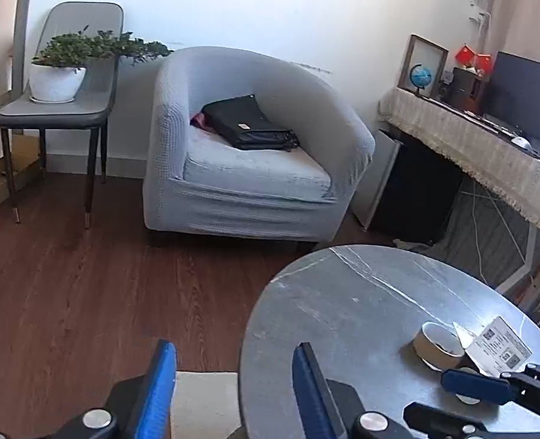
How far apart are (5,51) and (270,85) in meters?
2.225

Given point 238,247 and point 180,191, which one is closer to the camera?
point 180,191

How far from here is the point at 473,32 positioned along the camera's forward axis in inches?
62.52

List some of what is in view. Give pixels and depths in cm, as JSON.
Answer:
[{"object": "round grey tabletop", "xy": [360, 299], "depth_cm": 38.5}]

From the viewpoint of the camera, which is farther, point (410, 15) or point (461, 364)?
point (410, 15)

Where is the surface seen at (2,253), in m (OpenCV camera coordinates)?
(-0.902, 0.092, 0.984)

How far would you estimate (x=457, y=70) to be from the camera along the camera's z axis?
160.4 cm

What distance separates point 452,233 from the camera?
5.794ft

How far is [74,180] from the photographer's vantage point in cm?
151.7

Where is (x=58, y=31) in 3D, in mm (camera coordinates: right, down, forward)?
(-833, -809, 1162)

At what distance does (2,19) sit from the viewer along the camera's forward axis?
176.7cm

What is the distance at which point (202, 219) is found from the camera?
1140 millimetres

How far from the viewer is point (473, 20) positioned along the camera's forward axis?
5.090 feet

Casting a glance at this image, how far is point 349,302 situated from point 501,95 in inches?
67.35

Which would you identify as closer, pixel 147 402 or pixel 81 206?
pixel 147 402

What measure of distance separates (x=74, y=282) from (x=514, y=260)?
1.752 meters

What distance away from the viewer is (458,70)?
1.597 m

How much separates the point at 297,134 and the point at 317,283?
106.0 centimetres
